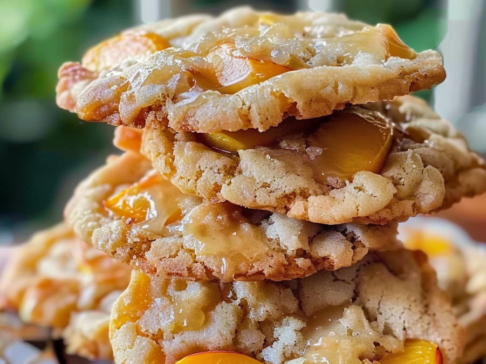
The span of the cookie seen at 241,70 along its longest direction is 3.5 inches.
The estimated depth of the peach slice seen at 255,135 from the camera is 8.8 inches.
